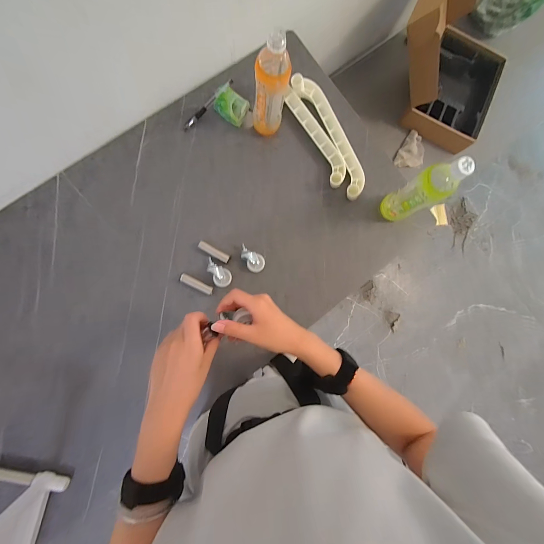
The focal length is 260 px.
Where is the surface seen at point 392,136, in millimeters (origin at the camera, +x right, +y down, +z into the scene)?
(441, -497, 942)

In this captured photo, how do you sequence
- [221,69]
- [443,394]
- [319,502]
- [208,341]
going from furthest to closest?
1. [443,394]
2. [221,69]
3. [208,341]
4. [319,502]

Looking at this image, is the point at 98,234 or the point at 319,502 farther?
the point at 98,234

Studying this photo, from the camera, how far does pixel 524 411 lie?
143.9 cm

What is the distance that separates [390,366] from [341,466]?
1284 millimetres

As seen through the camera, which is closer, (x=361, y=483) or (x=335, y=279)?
(x=361, y=483)

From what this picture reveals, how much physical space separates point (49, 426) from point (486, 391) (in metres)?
1.811

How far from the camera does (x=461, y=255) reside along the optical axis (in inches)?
55.95

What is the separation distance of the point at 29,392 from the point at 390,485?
2.156 feet

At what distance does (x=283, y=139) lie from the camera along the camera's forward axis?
1.981ft

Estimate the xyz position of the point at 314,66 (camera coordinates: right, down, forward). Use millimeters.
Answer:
(100, -488, 610)

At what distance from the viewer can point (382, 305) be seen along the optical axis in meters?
1.348

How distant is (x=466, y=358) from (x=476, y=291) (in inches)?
14.68

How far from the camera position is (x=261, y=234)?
58.7 cm

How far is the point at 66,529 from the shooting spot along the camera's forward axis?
497mm

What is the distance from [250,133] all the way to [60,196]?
435 mm

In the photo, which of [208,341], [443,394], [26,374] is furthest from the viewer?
[443,394]

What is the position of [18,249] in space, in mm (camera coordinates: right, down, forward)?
(-520, -46, 528)

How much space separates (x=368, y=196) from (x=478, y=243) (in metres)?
1.249

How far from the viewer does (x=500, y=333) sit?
1431 millimetres

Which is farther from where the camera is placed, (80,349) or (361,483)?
(80,349)

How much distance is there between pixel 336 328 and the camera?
133.0 cm

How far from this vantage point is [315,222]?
60.2 centimetres
